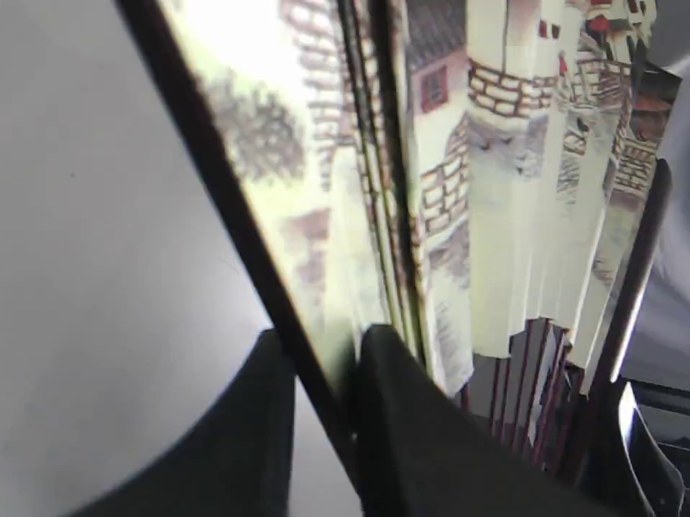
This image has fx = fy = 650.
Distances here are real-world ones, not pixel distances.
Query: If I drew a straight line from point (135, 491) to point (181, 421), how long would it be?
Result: ~32.1 cm
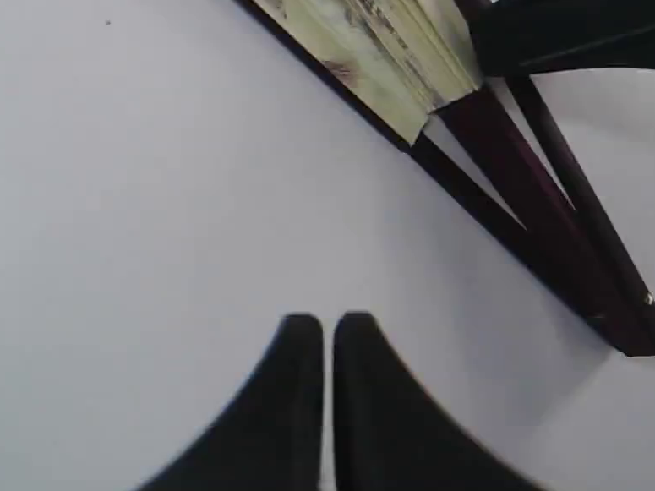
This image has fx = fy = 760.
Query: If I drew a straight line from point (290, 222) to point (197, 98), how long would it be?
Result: ~5.2 cm
